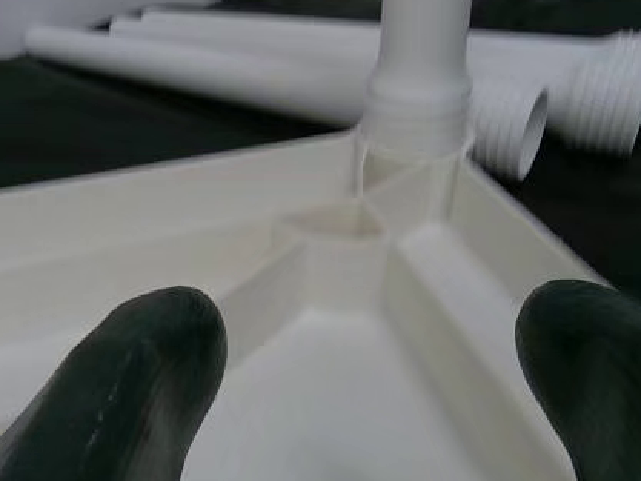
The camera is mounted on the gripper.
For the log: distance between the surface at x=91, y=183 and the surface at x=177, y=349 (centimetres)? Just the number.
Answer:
19.0
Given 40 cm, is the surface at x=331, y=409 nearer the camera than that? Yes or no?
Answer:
Yes.
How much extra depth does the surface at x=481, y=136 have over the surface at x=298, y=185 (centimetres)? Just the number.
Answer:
6.0
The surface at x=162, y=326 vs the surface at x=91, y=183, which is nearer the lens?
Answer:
surface at x=162, y=326
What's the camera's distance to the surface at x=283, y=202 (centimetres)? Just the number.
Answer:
25.7
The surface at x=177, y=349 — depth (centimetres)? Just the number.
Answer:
8.1
